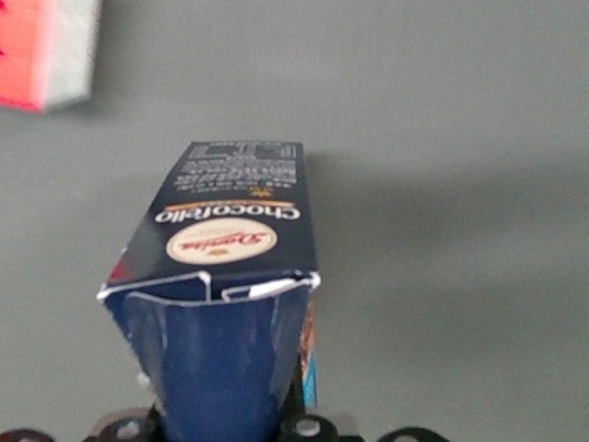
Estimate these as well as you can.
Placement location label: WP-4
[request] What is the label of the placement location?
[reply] WP-4
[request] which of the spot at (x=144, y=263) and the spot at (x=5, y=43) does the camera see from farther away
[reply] The spot at (x=5, y=43).
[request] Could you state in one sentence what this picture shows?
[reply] The picture shows a dark blue packaged box near a robotic gripper above a plain grey surface, with part of a red and white object in the upper left corner.
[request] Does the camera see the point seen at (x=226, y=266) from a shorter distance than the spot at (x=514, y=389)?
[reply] Yes.
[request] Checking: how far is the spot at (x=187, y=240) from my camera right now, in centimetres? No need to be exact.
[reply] Roughly 12 centimetres.
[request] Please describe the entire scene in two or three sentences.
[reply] A dark blue box with upside-down lettering and a cream oval logo stands near the gripper at the bottom of the view, against a plain grey surface. Part of a red and white object is visible in the upper left corner. Dark parts of the gripper appear along the bottom edge, and a soft shadow falls to the right of the box.
